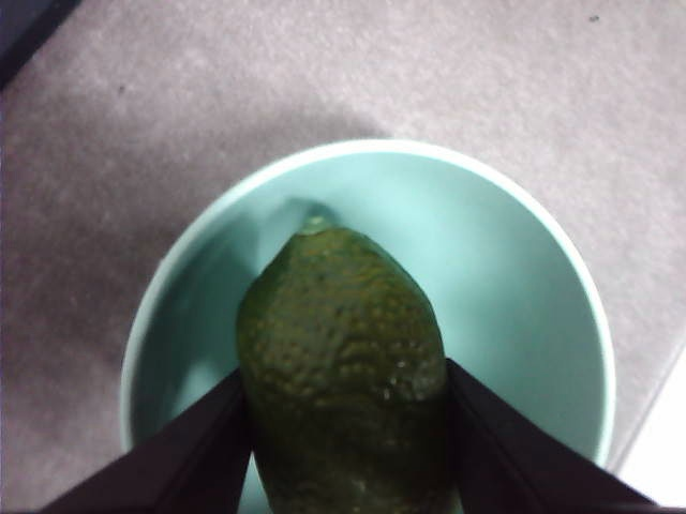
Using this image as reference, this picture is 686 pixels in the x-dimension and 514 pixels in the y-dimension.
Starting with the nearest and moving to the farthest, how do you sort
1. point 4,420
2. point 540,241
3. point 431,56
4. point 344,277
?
point 344,277 < point 540,241 < point 4,420 < point 431,56

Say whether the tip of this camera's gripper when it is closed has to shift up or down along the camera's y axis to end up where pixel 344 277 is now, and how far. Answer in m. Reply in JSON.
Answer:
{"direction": "up", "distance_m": 0.026}

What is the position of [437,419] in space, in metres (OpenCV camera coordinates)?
(0.017, 0.032, 0.096)

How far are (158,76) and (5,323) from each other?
92mm

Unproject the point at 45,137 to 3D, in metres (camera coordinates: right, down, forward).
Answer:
(-0.097, -0.038, 0.156)

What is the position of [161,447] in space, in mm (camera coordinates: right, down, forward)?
(-32, 32, 83)

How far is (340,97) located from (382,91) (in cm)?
1.6

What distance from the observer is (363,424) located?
86 millimetres

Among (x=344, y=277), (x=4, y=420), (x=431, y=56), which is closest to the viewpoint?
(x=344, y=277)

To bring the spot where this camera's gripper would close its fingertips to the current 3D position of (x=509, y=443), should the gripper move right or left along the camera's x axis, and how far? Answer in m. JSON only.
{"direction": "right", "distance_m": 0.026}

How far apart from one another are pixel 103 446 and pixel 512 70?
19.6cm

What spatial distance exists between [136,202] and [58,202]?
2.3cm

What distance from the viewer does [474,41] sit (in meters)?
0.185

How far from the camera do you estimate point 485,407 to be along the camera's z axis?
95 mm

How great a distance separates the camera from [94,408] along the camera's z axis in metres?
0.156

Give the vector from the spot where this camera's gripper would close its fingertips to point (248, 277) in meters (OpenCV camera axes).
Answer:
(-0.032, -0.023, 0.025)

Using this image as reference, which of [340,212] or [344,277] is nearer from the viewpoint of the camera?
[344,277]

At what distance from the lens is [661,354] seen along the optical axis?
0.197 m

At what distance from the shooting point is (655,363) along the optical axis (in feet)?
0.644

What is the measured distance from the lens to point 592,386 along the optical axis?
128 mm

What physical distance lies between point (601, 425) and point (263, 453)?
86mm

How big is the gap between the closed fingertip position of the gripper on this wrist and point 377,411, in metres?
0.036

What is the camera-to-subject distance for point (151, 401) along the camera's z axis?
116 mm

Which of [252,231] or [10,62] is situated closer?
[252,231]

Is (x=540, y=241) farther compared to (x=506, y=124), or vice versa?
(x=506, y=124)

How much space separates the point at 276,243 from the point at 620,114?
150mm

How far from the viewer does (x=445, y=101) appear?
0.598ft
